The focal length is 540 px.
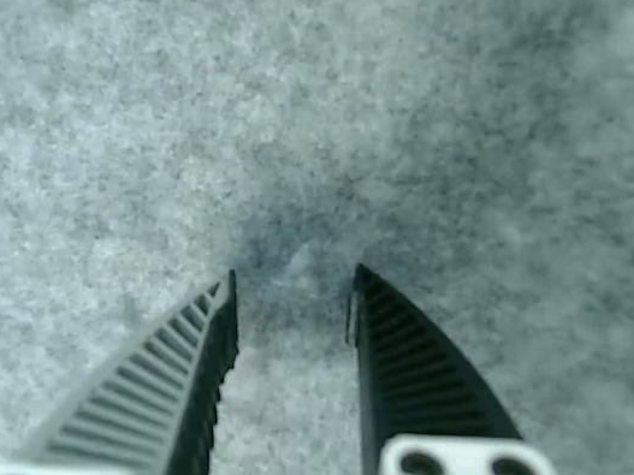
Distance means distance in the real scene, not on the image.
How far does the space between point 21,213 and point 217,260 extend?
4.6cm

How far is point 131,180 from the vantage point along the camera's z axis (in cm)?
12.0

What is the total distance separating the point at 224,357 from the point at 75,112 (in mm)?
62

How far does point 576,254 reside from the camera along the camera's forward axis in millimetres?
120

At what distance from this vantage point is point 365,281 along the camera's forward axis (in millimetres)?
116

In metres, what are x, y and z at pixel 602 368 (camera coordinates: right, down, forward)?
(0.064, 0.029, 0.126)

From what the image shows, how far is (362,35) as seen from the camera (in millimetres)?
110

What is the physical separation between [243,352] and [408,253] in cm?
4.5

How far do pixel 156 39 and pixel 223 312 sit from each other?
5.9 centimetres

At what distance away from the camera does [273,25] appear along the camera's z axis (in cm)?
11.0

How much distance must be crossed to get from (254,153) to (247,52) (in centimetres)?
2.1

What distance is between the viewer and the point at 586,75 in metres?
0.11

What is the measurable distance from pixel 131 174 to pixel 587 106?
0.10 meters

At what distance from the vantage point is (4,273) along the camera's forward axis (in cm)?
12.5

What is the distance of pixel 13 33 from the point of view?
0.369 feet

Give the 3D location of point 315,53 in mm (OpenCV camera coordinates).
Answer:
(0, -38, 112)

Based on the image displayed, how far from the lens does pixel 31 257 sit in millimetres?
124

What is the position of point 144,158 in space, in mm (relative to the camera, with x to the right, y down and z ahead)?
(-38, -18, 118)
